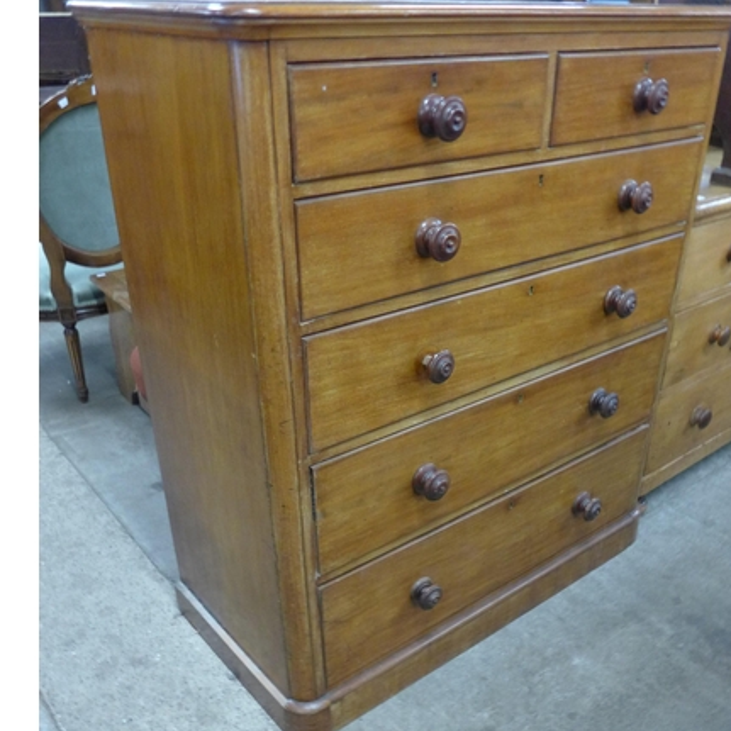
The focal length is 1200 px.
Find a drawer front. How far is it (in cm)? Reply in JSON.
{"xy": [480, 224], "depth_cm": 221.6}
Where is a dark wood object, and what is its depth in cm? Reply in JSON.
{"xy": [394, 324], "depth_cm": 216.1}
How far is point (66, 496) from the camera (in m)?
3.238
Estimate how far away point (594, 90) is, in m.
2.281
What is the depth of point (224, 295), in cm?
209.1
